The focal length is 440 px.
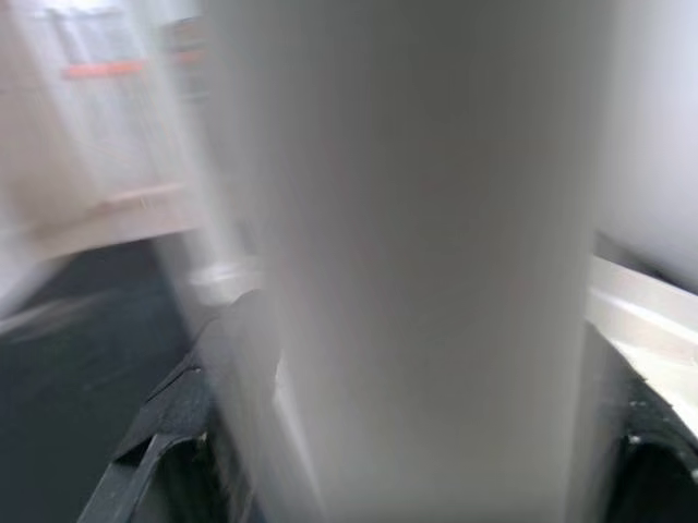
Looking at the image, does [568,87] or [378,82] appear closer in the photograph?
[378,82]

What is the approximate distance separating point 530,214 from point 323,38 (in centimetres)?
3.3

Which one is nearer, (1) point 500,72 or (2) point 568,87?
(1) point 500,72

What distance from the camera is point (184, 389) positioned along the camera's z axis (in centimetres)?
7.0

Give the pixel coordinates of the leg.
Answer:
(424, 262)

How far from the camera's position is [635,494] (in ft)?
0.215

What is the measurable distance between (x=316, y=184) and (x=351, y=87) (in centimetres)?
1.1

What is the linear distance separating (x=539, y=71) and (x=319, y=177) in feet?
0.099

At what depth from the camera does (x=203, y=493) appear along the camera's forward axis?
0.064m

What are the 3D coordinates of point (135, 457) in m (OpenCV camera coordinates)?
(-0.030, 0.028, 0.061)

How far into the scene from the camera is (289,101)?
47 mm

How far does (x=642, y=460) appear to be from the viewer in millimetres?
63

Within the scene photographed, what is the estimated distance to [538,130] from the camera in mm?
50

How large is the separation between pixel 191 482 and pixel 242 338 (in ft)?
0.079

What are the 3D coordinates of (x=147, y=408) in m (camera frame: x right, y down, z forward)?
(-0.032, 0.024, 0.069)

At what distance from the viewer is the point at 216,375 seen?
0.235 feet

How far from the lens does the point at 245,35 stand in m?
0.046
